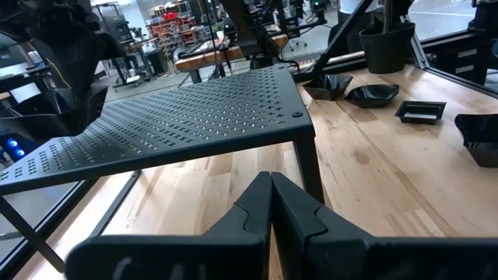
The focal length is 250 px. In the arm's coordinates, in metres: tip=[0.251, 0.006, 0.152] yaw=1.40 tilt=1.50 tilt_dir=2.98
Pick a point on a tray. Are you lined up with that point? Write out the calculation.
Tray: at (194, 117)
Going straight down, the gripper lands: below the image
Offset right in the image ≈ -0.072 m
Offset up in the image ≈ 0.161 m
Image right, in the arm's axes = (cos(yaw), sin(yaw)) = (cos(1.40), sin(1.40)) = (0.170, 0.985)
Image up, in the arm's axes = (-sin(yaw), cos(yaw)) = (-0.985, 0.170)
Move = offset right × image right + offset up × image up = -0.072 × (0.170, 0.985) + 0.161 × (-0.985, 0.170) = (-0.171, -0.044) m
New position = tip + move = (0.251, 0.006) + (-0.171, -0.044) = (0.080, -0.038) m
Distance to move = √((-0.171)² + (-0.044)²) = 0.177 m
Lined up (within 0.02 m)? 0.177 ≥ 0.02, so no
